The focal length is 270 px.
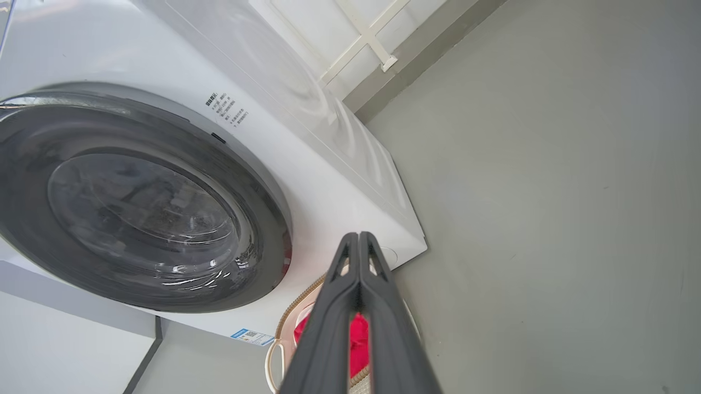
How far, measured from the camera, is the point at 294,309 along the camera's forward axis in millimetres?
615

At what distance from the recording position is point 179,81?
0.326 m

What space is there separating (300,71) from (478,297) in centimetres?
58.1

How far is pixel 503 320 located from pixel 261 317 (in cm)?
56.1

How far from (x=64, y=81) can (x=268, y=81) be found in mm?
246

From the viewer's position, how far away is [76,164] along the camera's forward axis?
367mm

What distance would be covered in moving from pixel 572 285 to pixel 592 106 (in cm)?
35.6

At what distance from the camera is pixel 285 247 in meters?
0.471

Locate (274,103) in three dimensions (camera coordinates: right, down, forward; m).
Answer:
(-0.111, -0.161, 0.389)

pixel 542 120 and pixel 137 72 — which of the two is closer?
pixel 137 72

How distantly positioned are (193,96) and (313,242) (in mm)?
307

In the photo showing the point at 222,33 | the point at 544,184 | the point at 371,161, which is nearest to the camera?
the point at 222,33

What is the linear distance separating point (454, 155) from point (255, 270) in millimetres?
557

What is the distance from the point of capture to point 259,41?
482 mm

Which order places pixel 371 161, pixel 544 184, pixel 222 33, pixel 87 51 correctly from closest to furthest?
1. pixel 87 51
2. pixel 222 33
3. pixel 544 184
4. pixel 371 161

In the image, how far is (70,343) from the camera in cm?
120.1

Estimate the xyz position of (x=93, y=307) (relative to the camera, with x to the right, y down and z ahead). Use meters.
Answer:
(-1.218, 0.439, 1.225)

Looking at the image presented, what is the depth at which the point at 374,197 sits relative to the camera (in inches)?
19.50

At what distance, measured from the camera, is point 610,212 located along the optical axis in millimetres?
396

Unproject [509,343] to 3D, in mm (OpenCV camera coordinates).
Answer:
(239, 196, 405)

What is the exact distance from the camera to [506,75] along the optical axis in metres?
0.716

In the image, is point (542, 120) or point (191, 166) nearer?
point (191, 166)

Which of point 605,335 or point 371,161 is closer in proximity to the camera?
point 605,335
